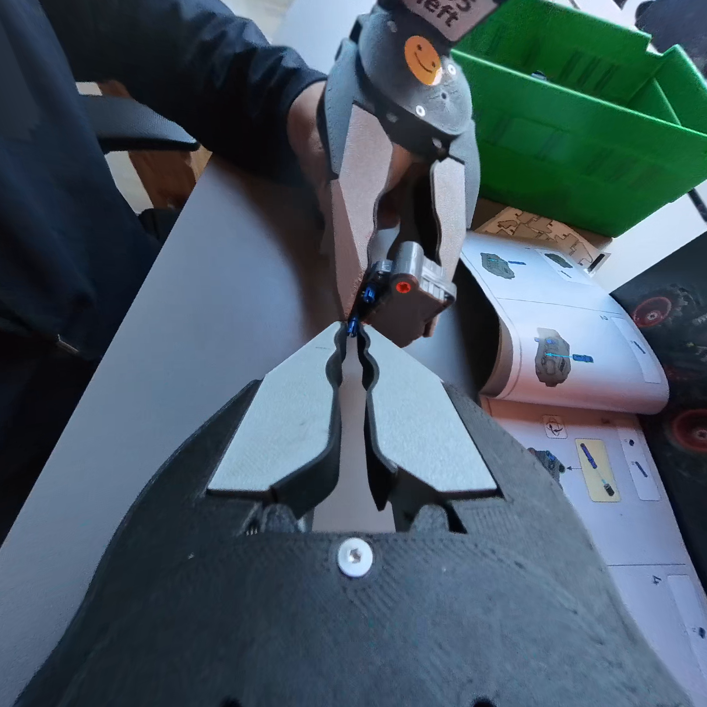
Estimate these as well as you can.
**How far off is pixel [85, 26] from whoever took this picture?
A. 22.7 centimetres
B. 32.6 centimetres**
A. 22.7 centimetres

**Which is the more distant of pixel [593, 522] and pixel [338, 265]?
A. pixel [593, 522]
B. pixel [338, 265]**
A. pixel [593, 522]

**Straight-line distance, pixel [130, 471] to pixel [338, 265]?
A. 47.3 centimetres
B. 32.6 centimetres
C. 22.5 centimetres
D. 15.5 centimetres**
D. 15.5 centimetres

